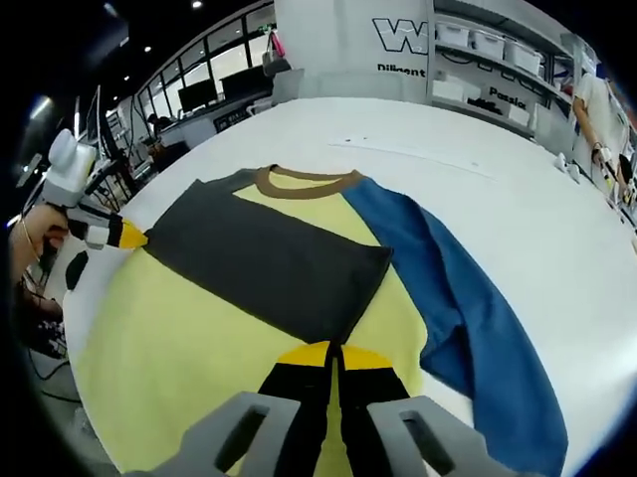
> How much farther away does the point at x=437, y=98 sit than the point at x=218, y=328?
about 113.6 cm
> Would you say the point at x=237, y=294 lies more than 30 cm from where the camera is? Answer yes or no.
no
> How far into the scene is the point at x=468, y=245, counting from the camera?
about 16.5 cm
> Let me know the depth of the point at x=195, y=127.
about 152.1 cm
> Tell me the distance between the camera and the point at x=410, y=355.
about 10.8 cm
